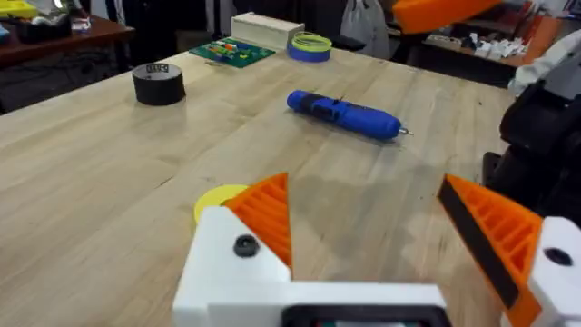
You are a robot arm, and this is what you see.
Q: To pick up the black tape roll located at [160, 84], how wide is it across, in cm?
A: It measures about 8.2 centimeters.
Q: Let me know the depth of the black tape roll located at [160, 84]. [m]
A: Close to 0.562 meters.
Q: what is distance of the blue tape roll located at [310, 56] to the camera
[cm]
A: I'd say 84.1 centimeters.
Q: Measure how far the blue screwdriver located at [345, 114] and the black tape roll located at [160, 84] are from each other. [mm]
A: Best guess: 319 millimeters.
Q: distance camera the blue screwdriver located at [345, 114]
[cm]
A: Around 55.8 centimeters.
